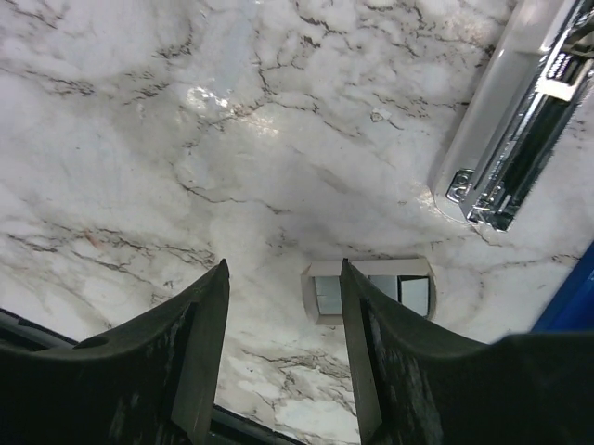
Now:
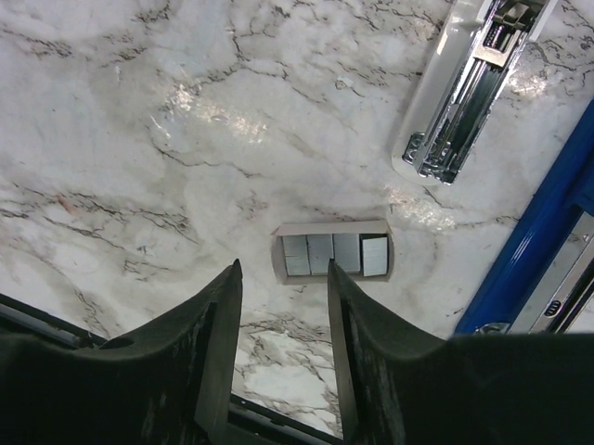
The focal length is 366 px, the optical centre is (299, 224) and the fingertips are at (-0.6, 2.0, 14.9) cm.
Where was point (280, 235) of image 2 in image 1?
[312, 275]
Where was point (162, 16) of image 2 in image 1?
[184, 51]
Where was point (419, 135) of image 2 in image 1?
[465, 172]
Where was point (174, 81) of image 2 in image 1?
[197, 117]
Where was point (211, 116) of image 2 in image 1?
[237, 152]
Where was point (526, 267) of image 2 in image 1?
[590, 311]
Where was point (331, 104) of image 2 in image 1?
[366, 137]
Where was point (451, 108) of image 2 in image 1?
[508, 147]
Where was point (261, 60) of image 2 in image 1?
[289, 93]
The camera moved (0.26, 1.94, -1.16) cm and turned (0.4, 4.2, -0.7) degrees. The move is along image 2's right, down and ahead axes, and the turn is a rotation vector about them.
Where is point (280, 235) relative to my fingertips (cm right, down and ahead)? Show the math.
In image 1: (312, 275)
Lens distortion: small
With the camera's turn undone = (312, 275) rotated by (-0.4, -4.2, 0.7) degrees = (285, 278)
Disparity in y = 278 - 235 = 43 px
Pixels from centre = 278 - 224 = 54 px
Depth = (focal length * move down - pixels from centre * move ahead) / disparity = (366 * 1.94 - 54 * (-1.16)) / 43 = (710.04 - (-62.64)) / 43 = 772.68 / 43 = 18.0 cm
Right of the camera = (x - centre x) * depth / focal length = (280 - 299) * 18.0 / 366 = -0.9 cm
Down from the camera = (y - centre y) * depth / focal length = (235 - 224) * 18.0 / 366 = 0.5 cm
From the fingertips = (right, down, depth) - fingertips = (-0.9, 0.5, 18.0) - (-0.6, 2.0, 14.9) = (-0.3, -1.5, 3.1) cm
Between the fingers? no
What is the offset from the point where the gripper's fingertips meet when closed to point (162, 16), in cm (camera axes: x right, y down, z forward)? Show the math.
In image 1: (184, 51)
Lens distortion: small
With the camera's turn undone = (184, 51) rotated by (-0.4, -4.2, 0.7) degrees = (156, 48)
Disparity in y = 48 - 16 = 32 px
Pixels from centre = 48 - 224 = -176 px
Depth = (focal length * move down - pixels from centre * move ahead) / disparity = (366 * 1.94 - (-176) * (-1.16)) / 32 = (710.04 - 204.16) / 32 = 505.88 / 32 = 15.8 cm
Right of the camera = (x - centre x) * depth / focal length = (162 - 299) * 15.8 / 366 = -5.9 cm
Down from the camera = (y - centre y) * depth / focal length = (16 - 224) * 15.8 / 366 = -9.0 cm
From the fingertips = (right, down, depth) - fingertips = (-5.9, -9.0, 15.8) - (-0.6, 2.0, 14.9) = (-5.3, -11.0, 0.9) cm
Between the fingers? no
